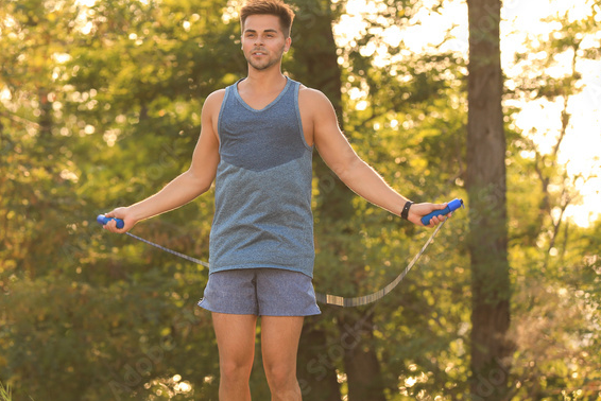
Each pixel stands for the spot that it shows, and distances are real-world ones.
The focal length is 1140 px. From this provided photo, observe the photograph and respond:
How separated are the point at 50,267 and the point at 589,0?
9.89 metres

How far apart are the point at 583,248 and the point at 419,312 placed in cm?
271

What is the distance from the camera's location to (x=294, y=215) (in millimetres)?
5006

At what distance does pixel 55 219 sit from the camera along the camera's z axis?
18.9m

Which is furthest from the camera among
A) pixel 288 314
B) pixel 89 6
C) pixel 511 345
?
pixel 89 6

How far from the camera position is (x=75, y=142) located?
68.0 feet

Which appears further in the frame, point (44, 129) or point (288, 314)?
point (44, 129)

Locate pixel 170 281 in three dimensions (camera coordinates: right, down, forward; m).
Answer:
(-2.23, 1.40, 19.52)

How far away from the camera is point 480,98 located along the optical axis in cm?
1662

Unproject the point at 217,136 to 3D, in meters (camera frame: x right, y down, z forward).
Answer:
(-0.39, -0.30, 5.27)

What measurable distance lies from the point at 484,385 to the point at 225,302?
11.5 meters

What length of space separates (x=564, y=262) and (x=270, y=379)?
1274cm

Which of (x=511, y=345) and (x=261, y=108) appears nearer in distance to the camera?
(x=261, y=108)

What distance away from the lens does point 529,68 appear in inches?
746

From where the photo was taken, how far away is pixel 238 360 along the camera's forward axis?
503cm

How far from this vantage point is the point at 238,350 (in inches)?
198

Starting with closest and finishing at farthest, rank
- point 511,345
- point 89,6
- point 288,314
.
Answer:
point 288,314 → point 511,345 → point 89,6

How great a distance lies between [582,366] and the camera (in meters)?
15.1

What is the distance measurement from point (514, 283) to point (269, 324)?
11.5 metres

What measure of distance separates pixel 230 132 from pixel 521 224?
1840cm

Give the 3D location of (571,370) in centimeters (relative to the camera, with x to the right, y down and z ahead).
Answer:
(366, 231, 1574)

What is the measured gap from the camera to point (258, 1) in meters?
5.12

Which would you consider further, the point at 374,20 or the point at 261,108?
the point at 374,20
